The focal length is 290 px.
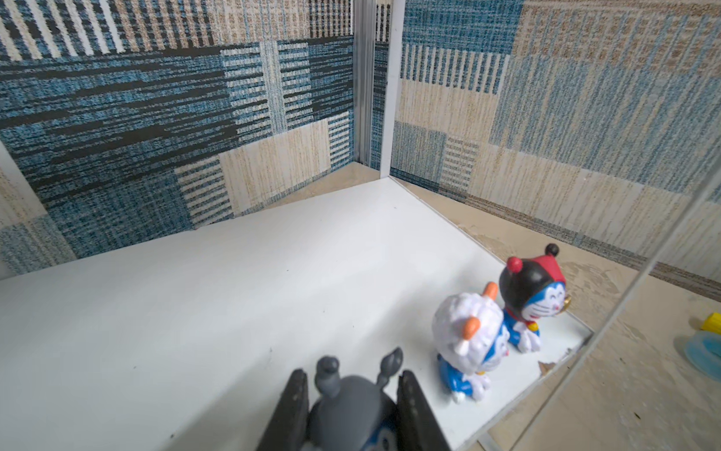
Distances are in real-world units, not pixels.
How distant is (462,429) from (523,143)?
523 millimetres

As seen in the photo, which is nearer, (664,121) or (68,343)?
(68,343)

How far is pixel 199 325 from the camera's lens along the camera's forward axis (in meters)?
0.157

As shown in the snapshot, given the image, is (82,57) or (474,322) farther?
(82,57)

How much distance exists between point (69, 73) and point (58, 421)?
1.176 ft

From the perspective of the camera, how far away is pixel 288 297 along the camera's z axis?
0.569 ft

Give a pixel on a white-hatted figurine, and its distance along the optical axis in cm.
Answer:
(464, 329), 10.9 cm

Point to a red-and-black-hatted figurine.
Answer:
(531, 289)

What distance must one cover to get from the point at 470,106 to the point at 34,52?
60.0 cm

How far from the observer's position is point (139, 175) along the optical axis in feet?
1.319

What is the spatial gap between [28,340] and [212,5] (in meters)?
0.421

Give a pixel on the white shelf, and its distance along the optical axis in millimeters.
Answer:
(166, 321), 159 millimeters

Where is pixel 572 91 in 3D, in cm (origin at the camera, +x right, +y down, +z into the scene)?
(33.1, -19.5, 44.7)

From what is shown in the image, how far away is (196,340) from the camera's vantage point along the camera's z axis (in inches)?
5.92

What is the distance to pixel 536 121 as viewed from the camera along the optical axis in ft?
1.623

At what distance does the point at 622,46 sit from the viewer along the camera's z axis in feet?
1.285

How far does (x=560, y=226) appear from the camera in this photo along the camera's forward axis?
546 mm

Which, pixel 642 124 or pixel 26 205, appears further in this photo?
pixel 642 124

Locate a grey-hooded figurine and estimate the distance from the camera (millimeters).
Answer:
(351,424), 77 millimeters

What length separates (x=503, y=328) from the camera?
0.376 feet

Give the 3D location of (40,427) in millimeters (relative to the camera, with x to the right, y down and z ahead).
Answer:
(-128, 76, 119)
